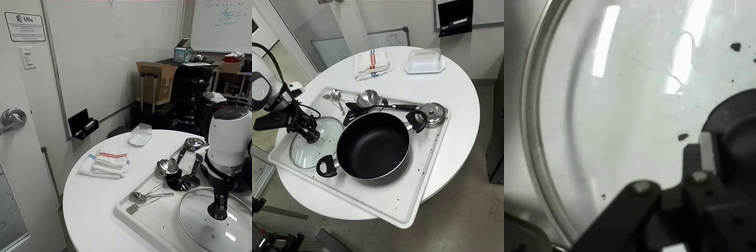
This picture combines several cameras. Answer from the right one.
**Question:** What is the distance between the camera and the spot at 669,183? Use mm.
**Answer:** About 250 mm from the camera.

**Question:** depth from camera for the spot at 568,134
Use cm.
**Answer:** 25.8 cm or so.

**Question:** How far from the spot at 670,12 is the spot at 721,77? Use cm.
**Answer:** The distance is about 4.9 cm.

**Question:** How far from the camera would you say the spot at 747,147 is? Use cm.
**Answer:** Depth: 15.0 cm.

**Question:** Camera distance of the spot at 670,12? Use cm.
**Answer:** Around 22.4 cm.

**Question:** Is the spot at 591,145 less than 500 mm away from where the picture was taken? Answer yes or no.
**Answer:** Yes

